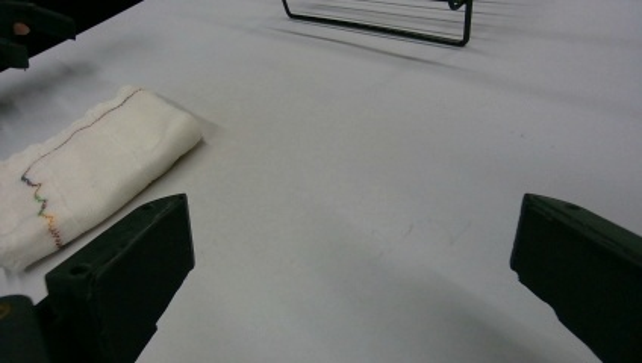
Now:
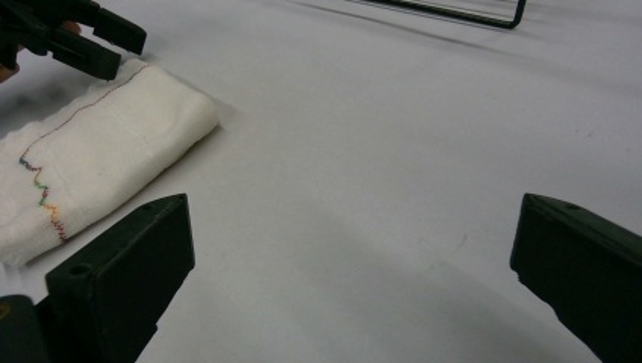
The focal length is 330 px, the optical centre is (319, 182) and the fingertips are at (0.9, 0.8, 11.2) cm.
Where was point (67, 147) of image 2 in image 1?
[65, 164]
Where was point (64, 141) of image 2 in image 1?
[62, 159]
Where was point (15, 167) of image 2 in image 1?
[17, 184]
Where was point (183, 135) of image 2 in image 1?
[169, 149]
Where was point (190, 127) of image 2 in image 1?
[175, 142]
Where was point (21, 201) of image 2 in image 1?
[22, 213]
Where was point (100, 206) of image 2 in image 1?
[94, 215]
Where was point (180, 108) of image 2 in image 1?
[167, 126]
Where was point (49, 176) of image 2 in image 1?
[47, 190]
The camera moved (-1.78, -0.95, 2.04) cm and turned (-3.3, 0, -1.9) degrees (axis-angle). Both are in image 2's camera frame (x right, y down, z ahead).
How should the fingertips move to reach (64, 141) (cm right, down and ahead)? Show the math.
In image 1: (62, 159)
Lens distortion: small
Without the rotation = (62, 159) rotated by (3.3, 0, 1.9) degrees = (62, 131)
Shift in y = 131 - 141 = -10 px
Pixels from centre = 131 - 182 = -51 px
Depth = (focal length * move down - pixels from centre * move ahead) / shift = (330 * (-0.95) - (-51) * 2.04) / (-10) = (-313.5 - (-104.04)) / (-10) = -209.46 / (-10) = 20.9 cm
Right of the camera ≈ -16.4 cm
Down from the camera ≈ -2.6 cm
From the fingertips = (right, down, depth) - fingertips = (-16.4, -2.6, 20.9) - (0.9, 0.8, 11.2) = (-17.3, -3.4, 9.7) cm
Between the fingers? no
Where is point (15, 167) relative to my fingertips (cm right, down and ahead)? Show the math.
In image 1: (17, 184)
Lens distortion: small
Without the rotation = (17, 184) rotated by (3.3, 0, 1.9) degrees = (17, 155)
Shift in y = 155 - 167 = -12 px
Pixels from centre = 155 - 182 = -27 px
Depth = (focal length * move down - pixels from centre * move ahead) / shift = (330 * (-0.95) - (-27) * 2.04) / (-12) = (-313.5 - (-55.08)) / (-12) = -258.42 / (-12) = 21.5 cm
Right of the camera ≈ -20.0 cm
Down from the camera ≈ -1.0 cm
From the fingertips = (right, down, depth) - fingertips = (-20.0, -1.0, 21.5) - (0.9, 0.8, 11.2) = (-20.9, -1.8, 10.3) cm
Between the fingers? no
